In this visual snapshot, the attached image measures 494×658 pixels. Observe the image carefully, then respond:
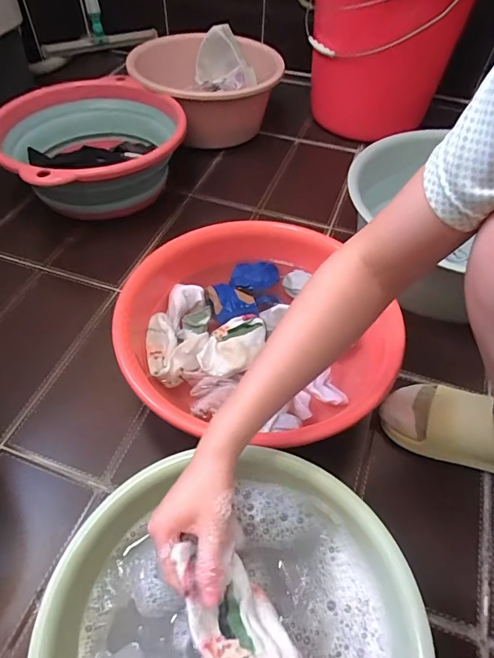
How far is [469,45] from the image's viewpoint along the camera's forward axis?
1027mm

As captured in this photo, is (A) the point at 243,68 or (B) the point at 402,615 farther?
(A) the point at 243,68

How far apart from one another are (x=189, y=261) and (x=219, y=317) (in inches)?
3.83

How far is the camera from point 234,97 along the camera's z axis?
900mm

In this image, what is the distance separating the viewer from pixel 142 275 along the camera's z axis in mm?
599

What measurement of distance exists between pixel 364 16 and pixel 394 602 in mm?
945

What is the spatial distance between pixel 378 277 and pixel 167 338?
1.052ft

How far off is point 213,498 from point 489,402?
1.319 ft

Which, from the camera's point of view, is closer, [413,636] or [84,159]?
[413,636]

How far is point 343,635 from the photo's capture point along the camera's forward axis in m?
0.37

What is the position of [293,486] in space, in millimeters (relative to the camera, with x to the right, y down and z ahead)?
(47, 162, 430)

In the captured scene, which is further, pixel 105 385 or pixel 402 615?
pixel 105 385

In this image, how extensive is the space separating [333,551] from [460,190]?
13.53 inches

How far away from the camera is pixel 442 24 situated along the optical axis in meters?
0.86

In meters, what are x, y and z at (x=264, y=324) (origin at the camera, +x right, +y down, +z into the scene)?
(0.024, -0.005, 0.600)

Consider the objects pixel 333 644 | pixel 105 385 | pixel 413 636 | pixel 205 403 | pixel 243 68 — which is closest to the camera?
pixel 413 636

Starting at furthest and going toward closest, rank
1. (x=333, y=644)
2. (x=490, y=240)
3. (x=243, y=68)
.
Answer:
1. (x=243, y=68)
2. (x=333, y=644)
3. (x=490, y=240)

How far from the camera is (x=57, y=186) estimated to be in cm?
72.3

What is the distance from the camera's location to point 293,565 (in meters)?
0.41

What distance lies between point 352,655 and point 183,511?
201mm

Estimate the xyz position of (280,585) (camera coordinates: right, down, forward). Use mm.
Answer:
(31, 245, 398)

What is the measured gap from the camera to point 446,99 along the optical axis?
1105mm

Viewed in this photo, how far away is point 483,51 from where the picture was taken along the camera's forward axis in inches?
41.66
